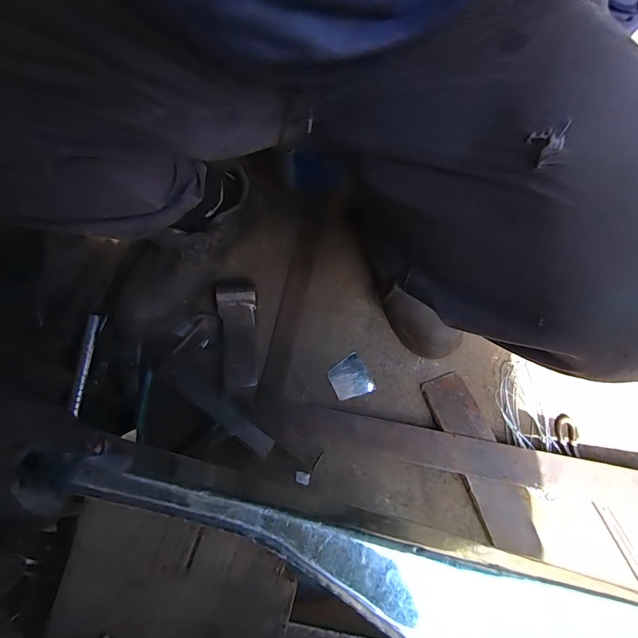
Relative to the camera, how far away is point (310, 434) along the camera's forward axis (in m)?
0.589

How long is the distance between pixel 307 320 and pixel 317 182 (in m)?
0.235

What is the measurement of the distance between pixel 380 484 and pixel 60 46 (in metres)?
0.582

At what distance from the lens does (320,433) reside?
59.1cm

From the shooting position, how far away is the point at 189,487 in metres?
0.285

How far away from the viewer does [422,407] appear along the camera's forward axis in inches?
24.11

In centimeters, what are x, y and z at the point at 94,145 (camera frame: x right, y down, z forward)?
(-17.7, -13.7, 31.9)

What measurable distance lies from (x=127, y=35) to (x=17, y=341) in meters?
0.517

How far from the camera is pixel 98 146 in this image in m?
0.323

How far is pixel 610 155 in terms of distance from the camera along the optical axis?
0.203 meters

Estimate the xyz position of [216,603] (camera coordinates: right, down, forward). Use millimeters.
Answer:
(-71, 197, 280)

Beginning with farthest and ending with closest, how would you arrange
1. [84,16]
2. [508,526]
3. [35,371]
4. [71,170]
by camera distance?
[35,371], [508,526], [71,170], [84,16]

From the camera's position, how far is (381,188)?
301mm

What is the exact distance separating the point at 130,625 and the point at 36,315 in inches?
20.78

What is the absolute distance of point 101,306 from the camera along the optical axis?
63.7 cm

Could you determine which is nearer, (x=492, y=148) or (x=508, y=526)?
(x=492, y=148)

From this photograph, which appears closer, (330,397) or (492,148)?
(492,148)

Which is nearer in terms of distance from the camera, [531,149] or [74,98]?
[531,149]

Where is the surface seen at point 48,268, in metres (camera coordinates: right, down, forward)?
(-0.439, -0.081, 0.655)

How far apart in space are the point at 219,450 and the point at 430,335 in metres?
0.342

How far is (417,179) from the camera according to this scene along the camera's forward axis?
282 millimetres

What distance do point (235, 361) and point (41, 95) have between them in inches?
16.10

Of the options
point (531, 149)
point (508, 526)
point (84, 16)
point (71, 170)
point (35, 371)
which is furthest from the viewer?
point (35, 371)
